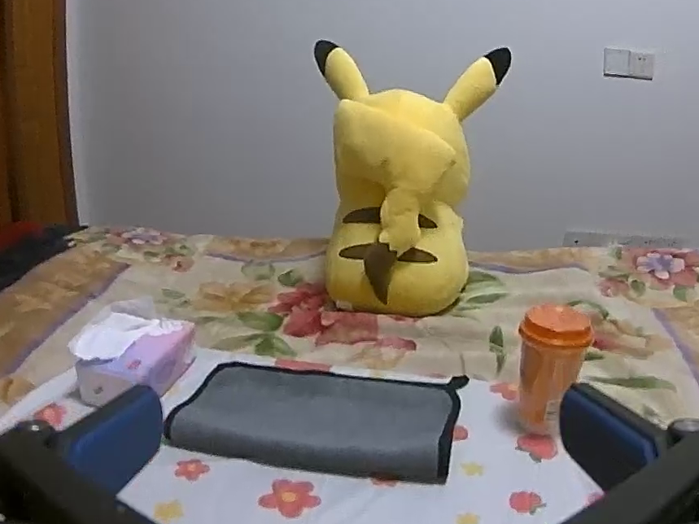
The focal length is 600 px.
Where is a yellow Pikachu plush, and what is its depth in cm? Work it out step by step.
Position in the image: (395, 255)
Edges: (402, 314), (411, 92)
Size in pixels = √((411 − 402)² + (314 − 92)²) = 222 px
Actual size ≈ 35.1 cm
Distance = focal length × actual size / size in pixels = 600 × 35.1 / 222 = 94.9 cm
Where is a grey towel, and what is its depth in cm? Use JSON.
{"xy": [304, 421], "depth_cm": 61.1}
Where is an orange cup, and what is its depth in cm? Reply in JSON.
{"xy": [553, 333], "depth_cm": 57.8}
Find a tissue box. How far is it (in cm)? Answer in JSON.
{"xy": [150, 362], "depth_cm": 63.9}
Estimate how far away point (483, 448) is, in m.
0.597
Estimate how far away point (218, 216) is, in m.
2.045
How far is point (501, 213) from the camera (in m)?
1.897
